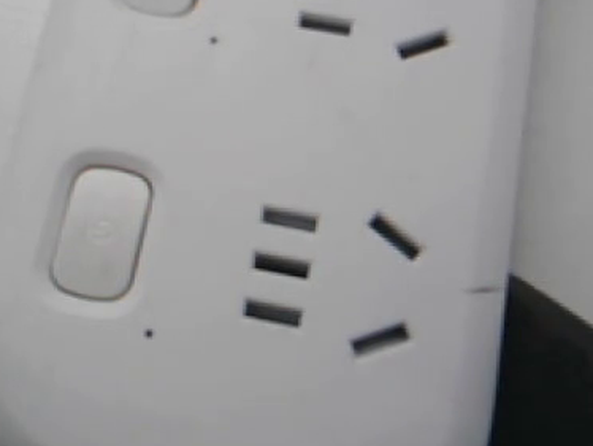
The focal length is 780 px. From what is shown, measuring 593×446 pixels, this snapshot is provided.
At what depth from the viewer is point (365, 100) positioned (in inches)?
4.24

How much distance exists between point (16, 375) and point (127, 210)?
0.025 metres

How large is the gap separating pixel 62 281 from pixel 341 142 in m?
0.041

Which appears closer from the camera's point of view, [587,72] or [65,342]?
[65,342]

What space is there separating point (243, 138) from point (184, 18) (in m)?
0.020

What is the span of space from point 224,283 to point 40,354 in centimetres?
2.5

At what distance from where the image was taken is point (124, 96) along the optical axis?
0.105 m

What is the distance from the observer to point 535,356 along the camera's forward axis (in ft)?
0.344

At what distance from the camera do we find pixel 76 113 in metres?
0.104

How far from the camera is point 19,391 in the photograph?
0.096 metres

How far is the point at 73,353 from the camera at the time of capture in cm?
9.8

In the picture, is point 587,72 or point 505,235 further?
point 587,72

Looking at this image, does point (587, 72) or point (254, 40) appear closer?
point (254, 40)

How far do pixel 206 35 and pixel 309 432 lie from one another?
0.054 metres

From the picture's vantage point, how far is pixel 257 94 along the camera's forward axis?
0.107m

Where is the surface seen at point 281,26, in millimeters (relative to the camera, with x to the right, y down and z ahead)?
(-2, -28, 109)

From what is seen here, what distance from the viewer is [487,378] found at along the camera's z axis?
0.103 meters

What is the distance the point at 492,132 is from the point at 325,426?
45 millimetres

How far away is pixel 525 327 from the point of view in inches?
4.20

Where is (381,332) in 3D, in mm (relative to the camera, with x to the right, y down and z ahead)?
(11, 14, 102)

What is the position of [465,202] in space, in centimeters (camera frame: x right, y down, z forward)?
(2.2, -0.3, 10.6)
